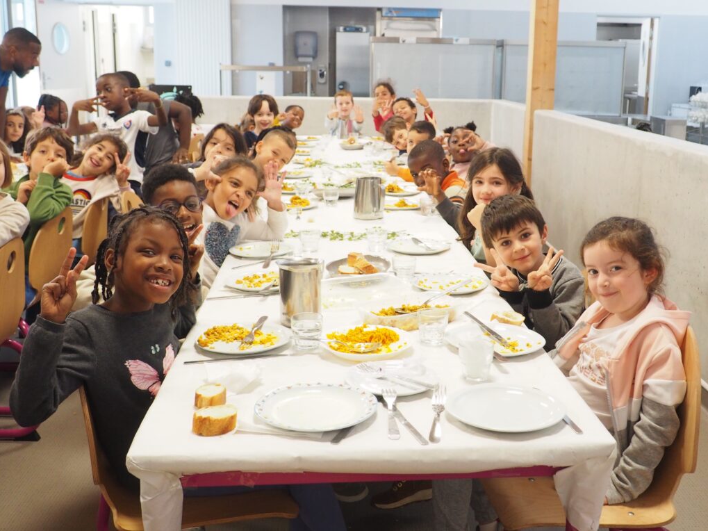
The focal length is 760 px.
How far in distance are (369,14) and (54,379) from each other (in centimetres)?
1039

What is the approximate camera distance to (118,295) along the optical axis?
1754 millimetres

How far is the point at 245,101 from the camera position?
29.2 ft

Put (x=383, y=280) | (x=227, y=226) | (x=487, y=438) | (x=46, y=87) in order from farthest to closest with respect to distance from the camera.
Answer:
(x=46, y=87) → (x=227, y=226) → (x=383, y=280) → (x=487, y=438)

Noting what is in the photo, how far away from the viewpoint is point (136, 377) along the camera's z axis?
5.54ft

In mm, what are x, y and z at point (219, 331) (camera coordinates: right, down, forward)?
(-325, 161, 1838)

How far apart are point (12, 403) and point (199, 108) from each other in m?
5.78

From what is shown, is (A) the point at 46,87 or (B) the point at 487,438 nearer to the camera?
(B) the point at 487,438

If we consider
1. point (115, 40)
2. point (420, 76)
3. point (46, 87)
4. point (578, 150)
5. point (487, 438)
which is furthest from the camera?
point (115, 40)

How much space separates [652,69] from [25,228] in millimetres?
10032

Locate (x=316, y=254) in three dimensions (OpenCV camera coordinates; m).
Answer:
(-0.13, -0.04, 2.70)

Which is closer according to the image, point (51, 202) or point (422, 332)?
point (422, 332)

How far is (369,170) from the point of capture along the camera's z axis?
196 inches

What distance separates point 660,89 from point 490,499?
10502 millimetres

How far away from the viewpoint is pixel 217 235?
2.75 m

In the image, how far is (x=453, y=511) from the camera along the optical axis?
5.58ft

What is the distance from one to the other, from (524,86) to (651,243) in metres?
7.61

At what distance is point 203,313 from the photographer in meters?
2.04

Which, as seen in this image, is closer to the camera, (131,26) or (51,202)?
(51,202)

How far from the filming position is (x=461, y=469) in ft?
4.24

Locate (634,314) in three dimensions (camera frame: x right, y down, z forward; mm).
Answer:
(663, 116, 1791)

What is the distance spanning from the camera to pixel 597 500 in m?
1.35

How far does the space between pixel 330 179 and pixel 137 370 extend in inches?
111
